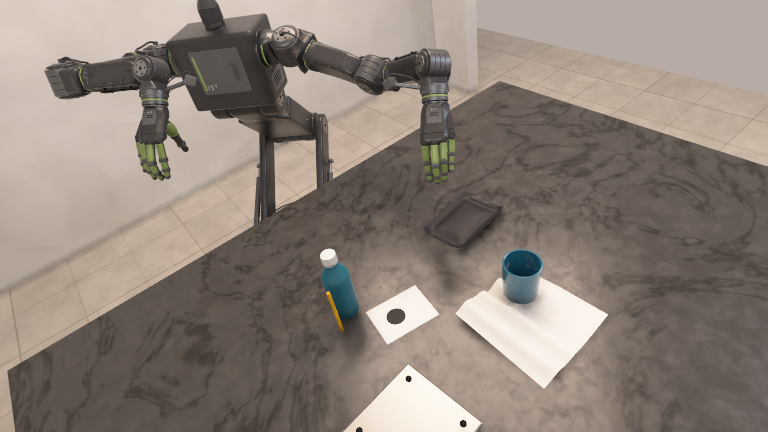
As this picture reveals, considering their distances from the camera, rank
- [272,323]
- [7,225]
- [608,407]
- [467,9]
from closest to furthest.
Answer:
1. [608,407]
2. [272,323]
3. [7,225]
4. [467,9]

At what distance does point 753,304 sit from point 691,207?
0.936 feet

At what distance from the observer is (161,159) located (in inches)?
43.41

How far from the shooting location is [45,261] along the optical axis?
249.9cm

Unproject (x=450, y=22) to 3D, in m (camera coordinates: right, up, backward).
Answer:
(0.439, 1.277, -3.017)

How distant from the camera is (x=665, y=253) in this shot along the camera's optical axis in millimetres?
1006

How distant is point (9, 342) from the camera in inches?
85.11

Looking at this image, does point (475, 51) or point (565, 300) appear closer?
point (565, 300)

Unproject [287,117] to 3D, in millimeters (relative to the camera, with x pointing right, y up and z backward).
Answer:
(-357, 364, -1691)

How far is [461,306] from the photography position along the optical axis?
0.96 meters

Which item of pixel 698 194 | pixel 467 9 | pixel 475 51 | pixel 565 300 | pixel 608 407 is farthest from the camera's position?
pixel 475 51

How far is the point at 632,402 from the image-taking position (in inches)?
30.90

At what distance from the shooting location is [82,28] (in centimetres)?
214.6

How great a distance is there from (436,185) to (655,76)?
2.50 meters

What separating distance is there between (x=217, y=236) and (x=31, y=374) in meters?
1.49

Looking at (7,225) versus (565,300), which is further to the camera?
(7,225)

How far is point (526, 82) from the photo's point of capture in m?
3.23

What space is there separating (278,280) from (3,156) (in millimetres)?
1919

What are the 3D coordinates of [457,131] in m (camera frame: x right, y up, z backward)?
(0.242, 0.278, -1.504)

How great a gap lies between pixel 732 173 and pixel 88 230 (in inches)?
114.68

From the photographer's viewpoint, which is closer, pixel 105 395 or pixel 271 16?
pixel 105 395

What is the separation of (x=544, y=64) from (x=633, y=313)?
113.73 inches

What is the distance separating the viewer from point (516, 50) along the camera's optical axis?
3.64 meters
